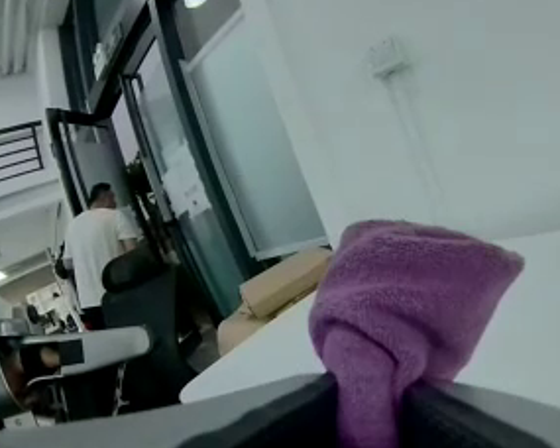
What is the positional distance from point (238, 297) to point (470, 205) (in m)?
1.864

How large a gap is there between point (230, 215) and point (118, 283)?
736mm

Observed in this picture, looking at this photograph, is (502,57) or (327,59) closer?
(502,57)

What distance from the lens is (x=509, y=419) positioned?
51 millimetres

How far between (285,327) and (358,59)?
69.8cm

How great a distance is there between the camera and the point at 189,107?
1852 mm

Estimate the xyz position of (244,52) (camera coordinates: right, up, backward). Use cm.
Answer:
(-21.8, 89.4, -148.1)

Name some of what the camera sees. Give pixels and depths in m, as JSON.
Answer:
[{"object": "cloth", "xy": [392, 366], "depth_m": 0.087}]

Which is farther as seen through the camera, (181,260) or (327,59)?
(181,260)

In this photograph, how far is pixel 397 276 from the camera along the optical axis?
0.092 meters

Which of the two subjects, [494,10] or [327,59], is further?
[327,59]

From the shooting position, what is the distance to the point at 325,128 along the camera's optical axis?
0.855m

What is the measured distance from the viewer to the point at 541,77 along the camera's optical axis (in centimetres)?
42.3

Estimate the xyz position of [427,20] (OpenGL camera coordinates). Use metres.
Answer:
(0.318, 0.490, -0.562)

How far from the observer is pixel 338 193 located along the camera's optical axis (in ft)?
2.861

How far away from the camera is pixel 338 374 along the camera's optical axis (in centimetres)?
9.4

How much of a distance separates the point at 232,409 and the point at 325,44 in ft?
2.964

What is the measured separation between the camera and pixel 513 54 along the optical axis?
45.0 cm
